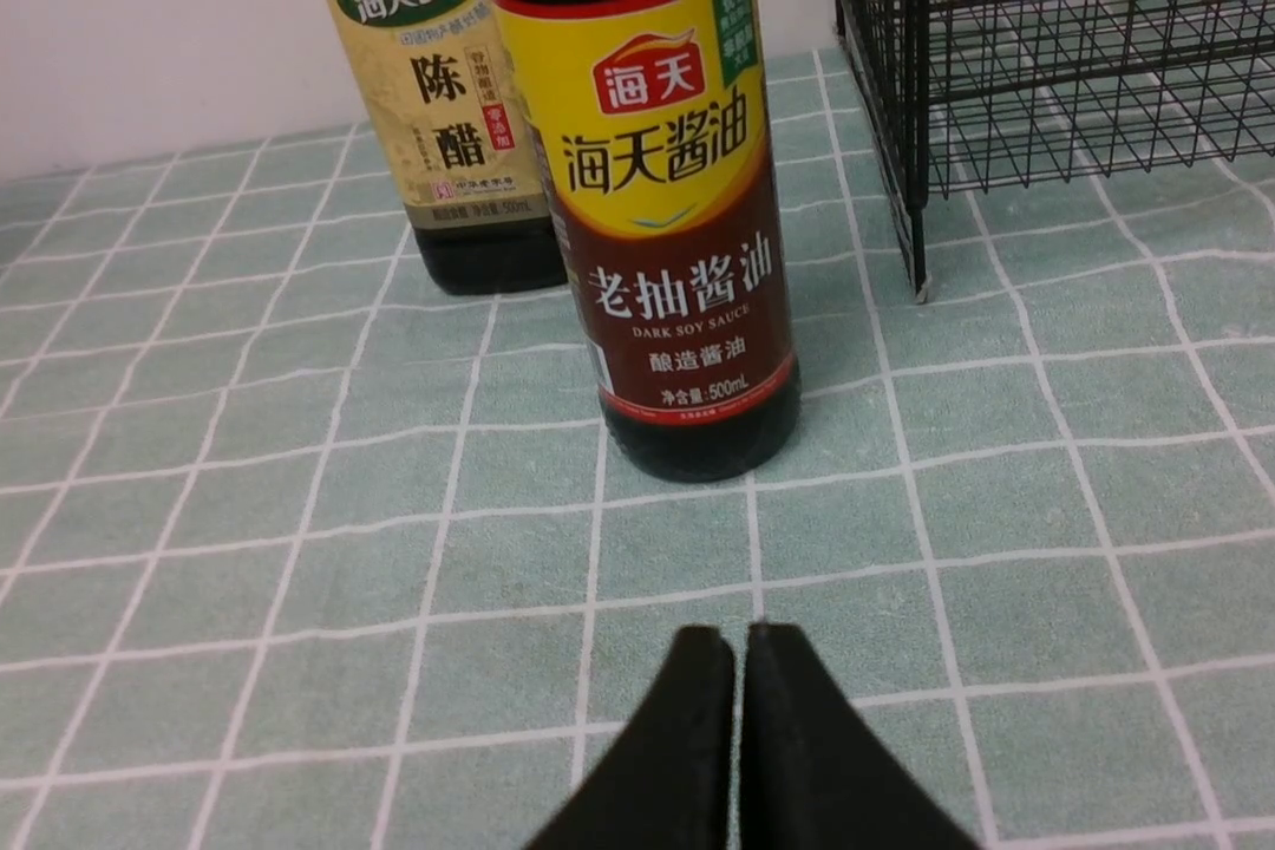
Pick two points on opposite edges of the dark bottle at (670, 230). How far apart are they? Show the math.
Actual span ≈ 5.9 cm
Endpoints: (561, 245), (778, 217)
Span in pixels = √((778 − 561)² + (245 − 217)²) = 219 px
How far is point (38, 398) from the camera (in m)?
0.412
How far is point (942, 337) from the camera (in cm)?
36.7
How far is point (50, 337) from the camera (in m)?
0.445
